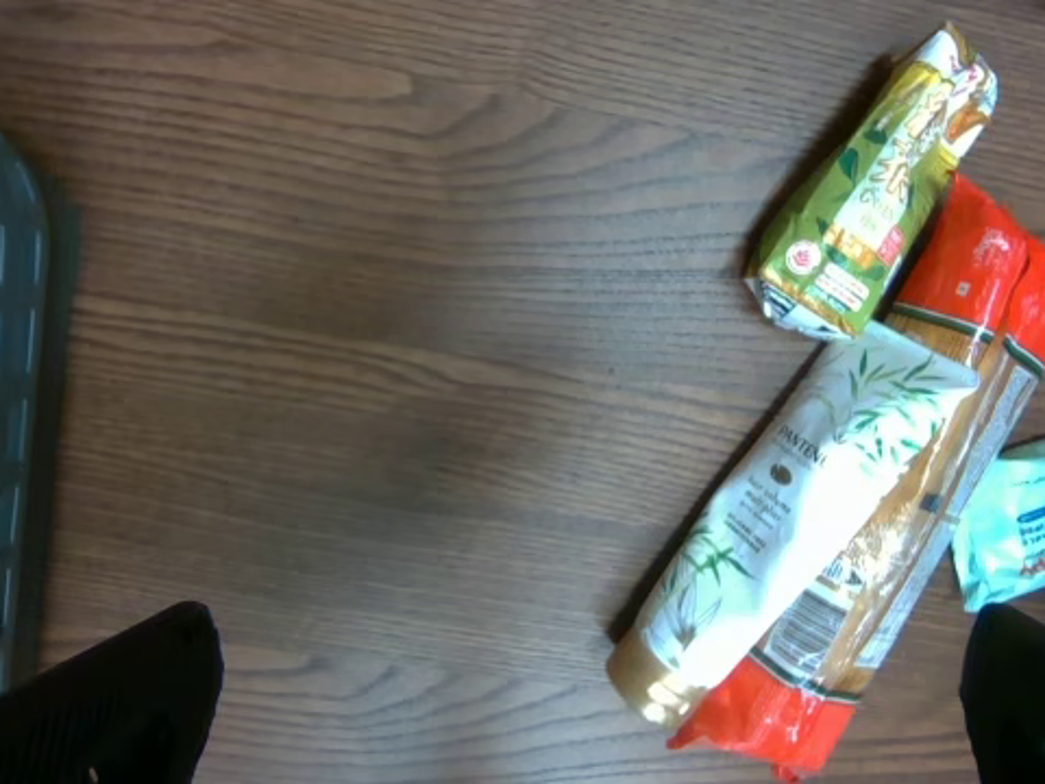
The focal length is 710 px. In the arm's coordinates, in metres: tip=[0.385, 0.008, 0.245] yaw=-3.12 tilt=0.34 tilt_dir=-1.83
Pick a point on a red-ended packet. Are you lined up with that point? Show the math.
Red-ended packet: at (996, 290)
Where the gripper would land: (527, 396)
Error right in the picture ≈ 0.203 m
Error up in the picture ≈ 0.052 m
Picture right, in the arm's axes = (cos(yaw), sin(yaw)) = (cos(-3.12), sin(-3.12)) = (-1.000, -0.022)
Picture up, in the arm's axes = (-sin(yaw), cos(yaw)) = (0.022, -1.000)
Move = error right * picture right + error up * picture up = 0.203 * (-1.000, -0.022) + 0.052 * (0.022, -1.000) = (-0.202, -0.056) m
Goal = tip + move = (0.385, 0.008) + (-0.202, -0.056) = (0.183, -0.048) m
Distance to move = sqrt((-0.202)^2 + (-0.056)^2) = 0.210 m
Lined up (within 0.02 m)? 0.210 >= 0.02, so no
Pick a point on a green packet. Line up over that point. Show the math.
Green packet: at (850, 221)
Where the gripper would land: (527, 396)
Error right in the picture ≈ 0.136 m
Error up in the picture ≈ 0.081 m
Picture right, in the arm's axes = (cos(yaw), sin(yaw)) = (cos(-3.12), sin(-3.12)) = (-1.000, -0.022)
Picture up, in the arm's axes = (-sin(yaw), cos(yaw)) = (0.022, -1.000)
Move = error right * picture right + error up * picture up = 0.136 * (-1.000, -0.022) + 0.081 * (0.022, -1.000) = (-0.134, -0.084) m
Goal = tip + move = (0.385, 0.008) + (-0.134, -0.084) = (0.251, -0.076) m
Distance to move = sqrt((-0.134)^2 + (-0.084)^2) = 0.158 m
Lined up before the move (within 0.02 m)? 0.158 >= 0.02, so no
